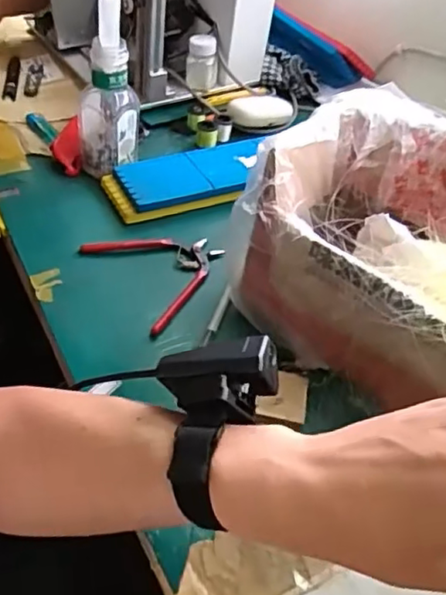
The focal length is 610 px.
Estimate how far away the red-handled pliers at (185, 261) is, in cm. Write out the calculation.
Edge pixels: (77, 250), (225, 250)
Actual size across the view ≈ 15.0 cm
Size in pixels = 225 − 77 = 148 px
Distance from the camera = focal length × actual size ÷ size in pixels = 610 × 15.0 ÷ 148 = 61.8 cm
